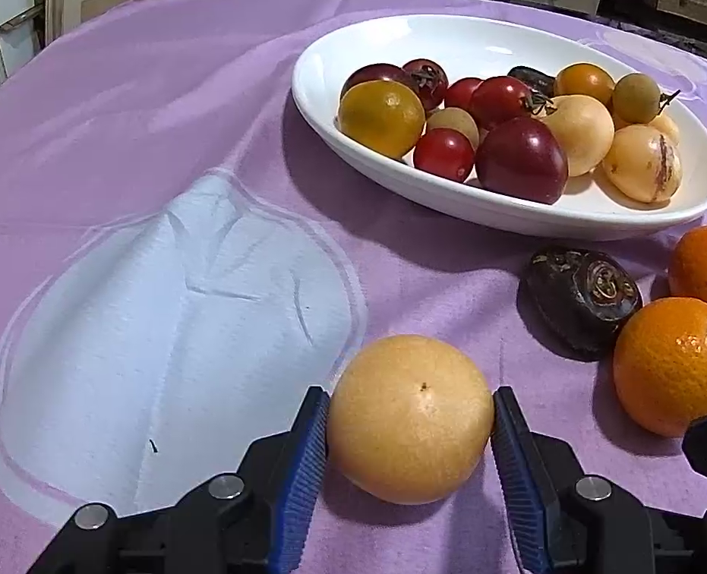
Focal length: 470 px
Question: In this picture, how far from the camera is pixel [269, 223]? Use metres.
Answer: 0.205 metres

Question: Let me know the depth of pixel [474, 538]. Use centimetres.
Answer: 11.8 centimetres

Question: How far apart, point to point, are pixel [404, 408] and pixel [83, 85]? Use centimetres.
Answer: 39.5 centimetres

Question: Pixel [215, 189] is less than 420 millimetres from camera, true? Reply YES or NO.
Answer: YES

